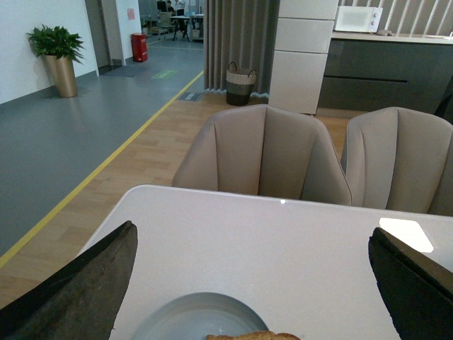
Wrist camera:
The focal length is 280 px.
Q1. Teleop check — nudging the hand 40 cm forward, would it still be short of the plate at (195, 315)?
A: No B: Yes
A1. A

Q2. The plate at (195, 315): left or right of the hand?
A: left B: right
A2. A

Q3. I'm the arm. In my wrist camera, how far is the plate at (195, 315) above or below where I'm pointing?
A: down by 33.3 cm B: up by 33.3 cm
A3. A

